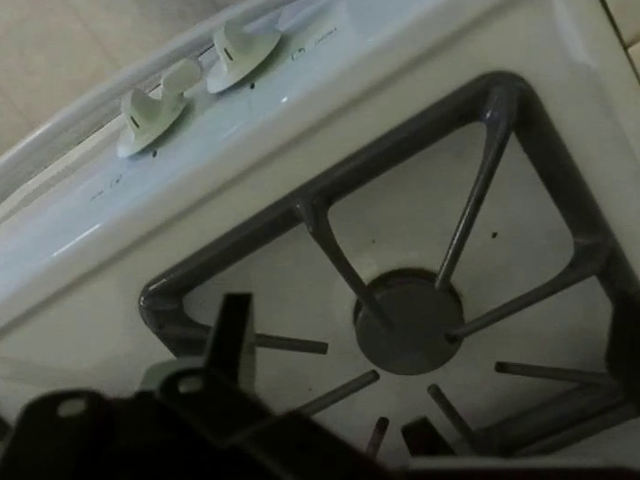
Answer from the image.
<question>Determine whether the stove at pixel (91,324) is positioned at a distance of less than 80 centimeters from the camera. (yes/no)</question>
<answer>Yes</answer>
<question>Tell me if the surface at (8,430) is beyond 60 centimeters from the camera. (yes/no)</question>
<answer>No</answer>
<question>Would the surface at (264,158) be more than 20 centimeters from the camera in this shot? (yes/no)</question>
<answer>Yes</answer>
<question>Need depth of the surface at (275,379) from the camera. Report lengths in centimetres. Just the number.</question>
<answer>45.3</answer>
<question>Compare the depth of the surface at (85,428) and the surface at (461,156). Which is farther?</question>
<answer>surface at (461,156)</answer>
